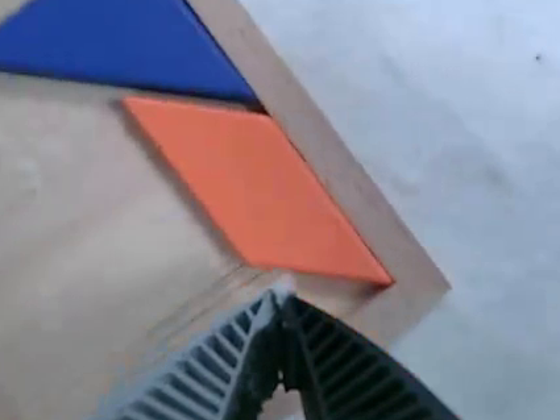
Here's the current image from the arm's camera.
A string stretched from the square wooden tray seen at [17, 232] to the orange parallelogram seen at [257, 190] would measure 5.9 centimetres.
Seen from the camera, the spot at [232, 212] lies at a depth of 14.4 centimetres.
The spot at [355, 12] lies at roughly 14.2 centimetres from the camera.
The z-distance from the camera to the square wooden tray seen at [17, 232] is 14.9 centimetres.
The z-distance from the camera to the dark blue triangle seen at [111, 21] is 14.1 centimetres.
